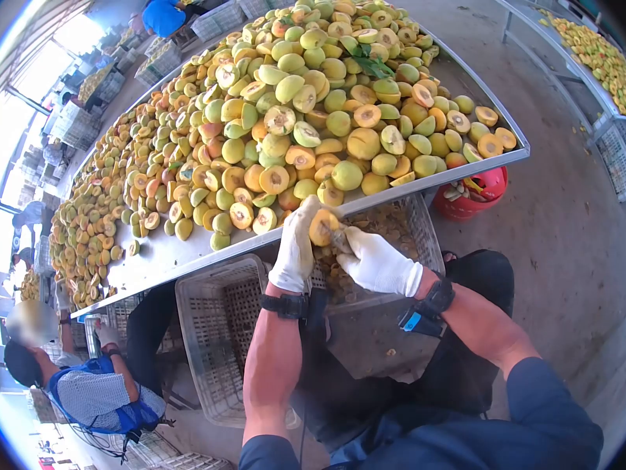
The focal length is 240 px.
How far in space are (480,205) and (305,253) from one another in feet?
1.918

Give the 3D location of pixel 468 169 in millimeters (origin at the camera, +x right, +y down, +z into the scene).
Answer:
(294, -127, 375)

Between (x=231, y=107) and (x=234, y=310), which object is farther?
(x=234, y=310)

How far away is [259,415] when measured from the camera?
26.4 centimetres

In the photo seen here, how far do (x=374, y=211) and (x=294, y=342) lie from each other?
22.27 inches

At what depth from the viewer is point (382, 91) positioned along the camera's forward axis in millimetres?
458

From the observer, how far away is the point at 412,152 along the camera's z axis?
44.3 centimetres

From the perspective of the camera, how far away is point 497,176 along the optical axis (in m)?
0.502

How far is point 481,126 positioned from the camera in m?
0.407

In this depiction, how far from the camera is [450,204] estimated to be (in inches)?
26.52

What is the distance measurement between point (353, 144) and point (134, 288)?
764mm

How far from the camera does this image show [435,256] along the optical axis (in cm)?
53.4

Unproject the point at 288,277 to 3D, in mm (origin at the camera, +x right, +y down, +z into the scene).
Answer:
(-35, 60, 338)

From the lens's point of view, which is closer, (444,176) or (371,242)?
(371,242)

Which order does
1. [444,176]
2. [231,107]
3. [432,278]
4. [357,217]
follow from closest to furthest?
[432,278], [444,176], [231,107], [357,217]

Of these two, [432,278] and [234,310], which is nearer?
[432,278]

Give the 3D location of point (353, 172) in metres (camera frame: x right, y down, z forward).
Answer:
(0.079, -0.122, 0.455)

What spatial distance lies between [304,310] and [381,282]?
5.24 inches

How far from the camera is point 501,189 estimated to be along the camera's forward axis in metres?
0.489

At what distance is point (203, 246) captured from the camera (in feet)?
1.890

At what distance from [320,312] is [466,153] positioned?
429 millimetres

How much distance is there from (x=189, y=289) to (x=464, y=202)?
0.951 meters

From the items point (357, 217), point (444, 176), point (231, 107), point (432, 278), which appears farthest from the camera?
point (357, 217)
